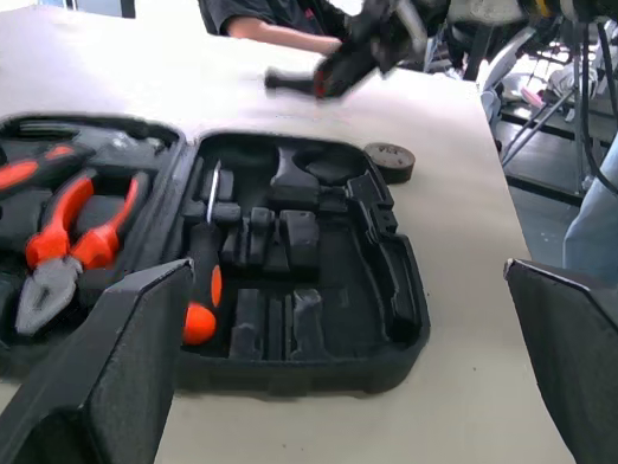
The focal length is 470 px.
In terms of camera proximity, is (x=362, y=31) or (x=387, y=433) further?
(x=362, y=31)

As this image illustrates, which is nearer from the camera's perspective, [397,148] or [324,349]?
[324,349]

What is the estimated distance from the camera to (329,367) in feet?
0.654

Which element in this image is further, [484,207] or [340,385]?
[484,207]

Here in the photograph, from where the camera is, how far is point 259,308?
0.239 meters

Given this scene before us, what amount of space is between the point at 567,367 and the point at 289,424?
0.147 m

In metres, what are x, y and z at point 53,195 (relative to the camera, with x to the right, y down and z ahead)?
(-0.156, -0.022, 0.286)

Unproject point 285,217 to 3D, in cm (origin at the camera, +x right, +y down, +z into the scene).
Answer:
(-1.5, -0.9, 29.7)

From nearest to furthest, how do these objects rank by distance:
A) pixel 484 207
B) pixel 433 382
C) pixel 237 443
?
pixel 237 443 → pixel 433 382 → pixel 484 207

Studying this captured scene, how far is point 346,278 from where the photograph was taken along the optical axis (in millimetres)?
278

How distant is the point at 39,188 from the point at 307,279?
0.579 feet

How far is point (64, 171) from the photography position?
1.023ft

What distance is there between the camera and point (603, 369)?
7.0 cm

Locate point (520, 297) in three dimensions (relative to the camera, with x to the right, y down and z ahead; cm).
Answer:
(4.5, 1.4, 9.8)

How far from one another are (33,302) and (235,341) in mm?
95

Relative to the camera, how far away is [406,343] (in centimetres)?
23.0

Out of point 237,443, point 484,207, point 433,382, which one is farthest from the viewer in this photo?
point 484,207

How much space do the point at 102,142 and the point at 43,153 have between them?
0.143ft

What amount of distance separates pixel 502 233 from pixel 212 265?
0.753 ft

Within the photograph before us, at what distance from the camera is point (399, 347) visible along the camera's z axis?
228 mm

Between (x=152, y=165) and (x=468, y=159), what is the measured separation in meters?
0.306

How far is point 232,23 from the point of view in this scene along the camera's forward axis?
1.082 metres

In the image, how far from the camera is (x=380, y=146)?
0.440m
